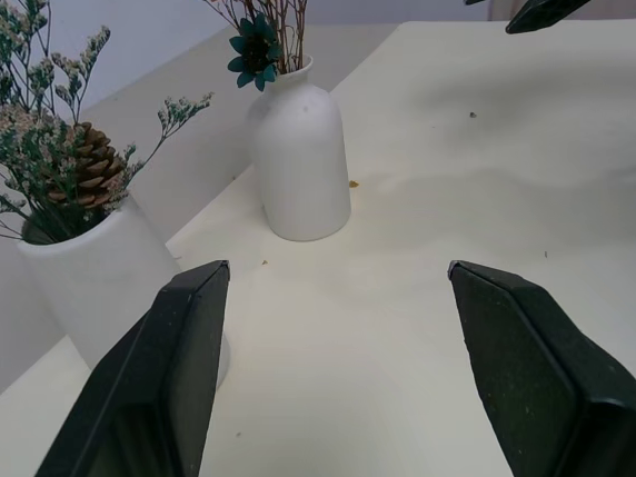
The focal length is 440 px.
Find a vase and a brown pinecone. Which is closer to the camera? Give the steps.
Vase: pixel (294, 122), depth ≈ 30.4 cm
Brown pinecone: pixel (99, 167), depth ≈ 18.7 cm
Compare the depths: 18.7 < 30.4
Answer: brown pinecone
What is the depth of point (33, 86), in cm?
16.0
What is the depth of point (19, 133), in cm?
16.3
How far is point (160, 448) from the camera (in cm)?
6.4
